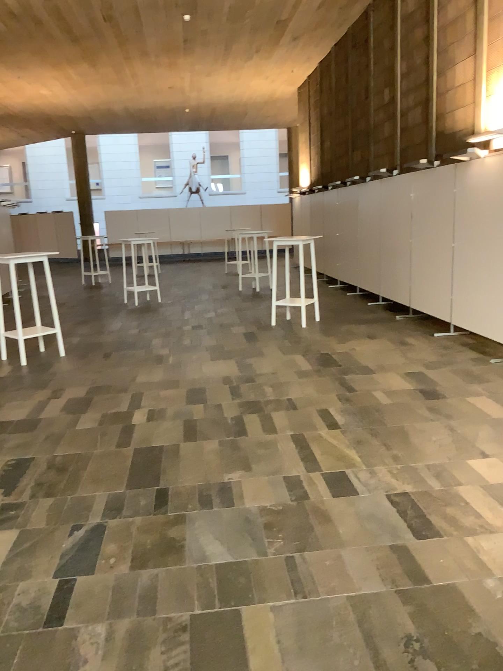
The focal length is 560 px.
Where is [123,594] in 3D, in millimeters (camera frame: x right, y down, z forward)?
(-511, 1072, 2242)

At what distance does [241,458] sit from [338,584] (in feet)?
4.26

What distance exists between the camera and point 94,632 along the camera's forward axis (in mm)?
2055

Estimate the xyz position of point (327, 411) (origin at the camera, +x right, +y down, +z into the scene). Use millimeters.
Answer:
(580, 627, 4199)

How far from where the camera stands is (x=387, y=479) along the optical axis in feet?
10.2

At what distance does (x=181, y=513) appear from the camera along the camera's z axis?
9.34ft

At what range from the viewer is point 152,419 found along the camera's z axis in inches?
165

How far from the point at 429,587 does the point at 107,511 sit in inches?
63.5

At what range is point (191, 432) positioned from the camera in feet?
12.8

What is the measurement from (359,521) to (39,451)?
7.16ft

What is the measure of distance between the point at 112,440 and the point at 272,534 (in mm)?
1605

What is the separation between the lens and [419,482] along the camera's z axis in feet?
10.0

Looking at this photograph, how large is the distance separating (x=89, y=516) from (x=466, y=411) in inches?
106

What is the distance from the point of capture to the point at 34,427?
4125mm

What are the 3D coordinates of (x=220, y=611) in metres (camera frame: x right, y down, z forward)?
(-0.12, 1.08, 2.12)

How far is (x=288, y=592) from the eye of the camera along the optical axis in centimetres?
221

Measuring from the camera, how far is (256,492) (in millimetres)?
3029
